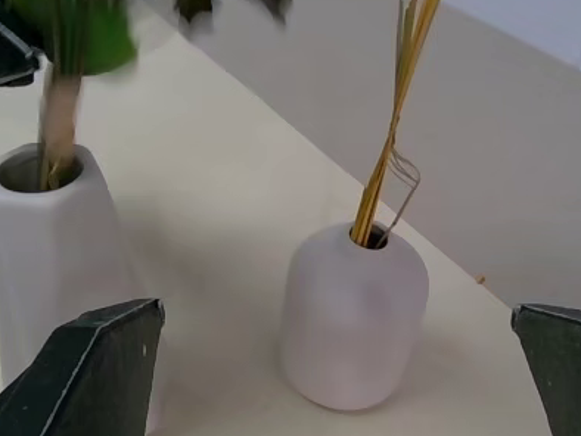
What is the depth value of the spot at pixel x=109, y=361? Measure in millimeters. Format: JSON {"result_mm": 76}
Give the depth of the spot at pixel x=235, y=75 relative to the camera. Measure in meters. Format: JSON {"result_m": 0.619}
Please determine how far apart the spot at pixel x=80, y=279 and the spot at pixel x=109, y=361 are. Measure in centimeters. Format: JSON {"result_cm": 14.8}
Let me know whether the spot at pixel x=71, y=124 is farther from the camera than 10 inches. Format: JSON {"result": false}
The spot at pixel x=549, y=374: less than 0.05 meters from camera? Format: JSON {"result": false}
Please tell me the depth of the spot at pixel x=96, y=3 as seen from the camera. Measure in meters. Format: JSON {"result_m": 0.168}
